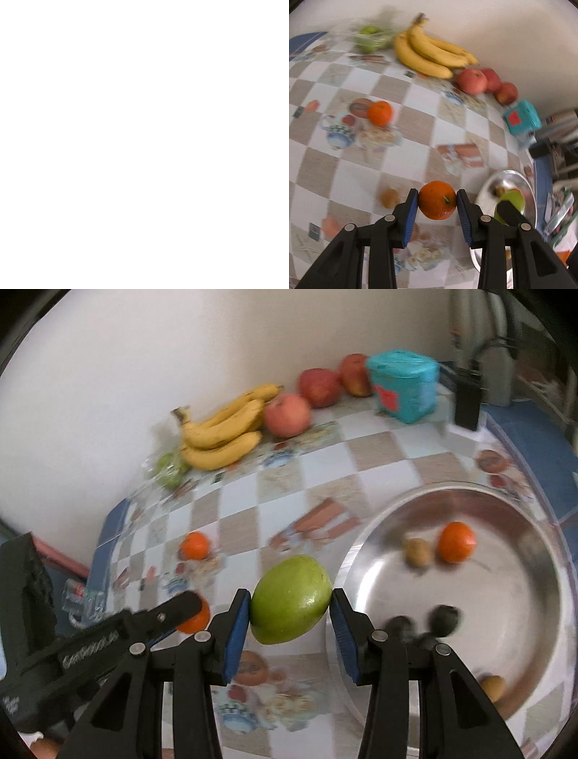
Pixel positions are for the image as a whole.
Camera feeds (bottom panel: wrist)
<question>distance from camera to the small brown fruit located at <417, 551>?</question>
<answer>16.5 cm</answer>
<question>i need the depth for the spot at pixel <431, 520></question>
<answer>17.9 cm</answer>
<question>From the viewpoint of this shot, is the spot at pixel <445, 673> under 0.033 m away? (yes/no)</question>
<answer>No</answer>
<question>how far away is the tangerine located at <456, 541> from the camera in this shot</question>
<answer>14.3 cm</answer>
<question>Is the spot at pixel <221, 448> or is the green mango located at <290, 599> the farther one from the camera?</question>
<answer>The spot at pixel <221, 448></answer>
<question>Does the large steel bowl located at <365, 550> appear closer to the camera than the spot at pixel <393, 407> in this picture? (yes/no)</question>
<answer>Yes</answer>
